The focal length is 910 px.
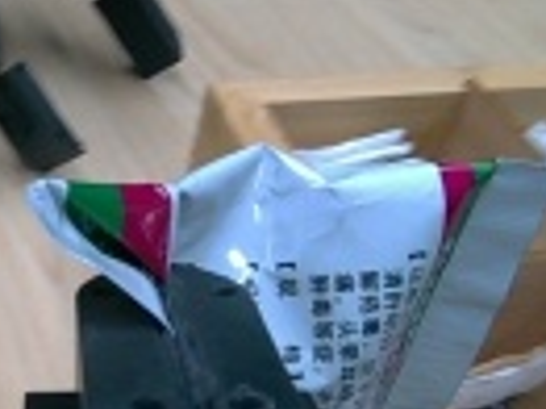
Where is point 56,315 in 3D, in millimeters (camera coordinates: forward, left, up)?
(280, 69, -35)

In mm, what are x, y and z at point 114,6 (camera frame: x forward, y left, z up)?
(373, 65, 81)

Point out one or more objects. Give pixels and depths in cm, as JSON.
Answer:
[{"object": "single sachet", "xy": [327, 277], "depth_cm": 11.3}]

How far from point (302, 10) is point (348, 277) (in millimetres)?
363

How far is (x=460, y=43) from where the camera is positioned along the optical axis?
0.469m

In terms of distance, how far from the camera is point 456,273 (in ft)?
0.383

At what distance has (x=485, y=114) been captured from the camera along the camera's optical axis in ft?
0.935

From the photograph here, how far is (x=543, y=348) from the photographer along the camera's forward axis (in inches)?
9.30

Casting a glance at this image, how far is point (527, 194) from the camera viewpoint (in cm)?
11.3

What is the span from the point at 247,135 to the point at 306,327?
13.7cm

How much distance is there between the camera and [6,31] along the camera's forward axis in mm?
394

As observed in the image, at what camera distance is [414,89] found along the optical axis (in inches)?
11.10

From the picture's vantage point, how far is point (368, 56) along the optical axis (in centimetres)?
44.1
